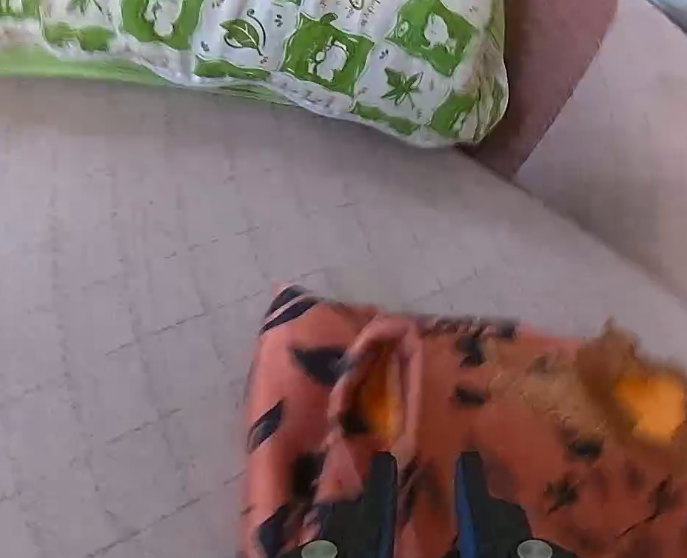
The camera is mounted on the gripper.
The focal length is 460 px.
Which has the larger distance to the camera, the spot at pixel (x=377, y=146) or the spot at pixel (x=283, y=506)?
My answer is the spot at pixel (x=377, y=146).
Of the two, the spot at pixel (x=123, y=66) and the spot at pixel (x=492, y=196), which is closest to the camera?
The spot at pixel (x=123, y=66) is nearer.
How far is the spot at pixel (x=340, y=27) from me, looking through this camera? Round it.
It's roughly 22 cm from the lens.
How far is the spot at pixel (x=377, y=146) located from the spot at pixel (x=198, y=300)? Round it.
Estimated: 16 cm.
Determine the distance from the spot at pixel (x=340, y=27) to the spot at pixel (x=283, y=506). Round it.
Around 22 cm, point to point.
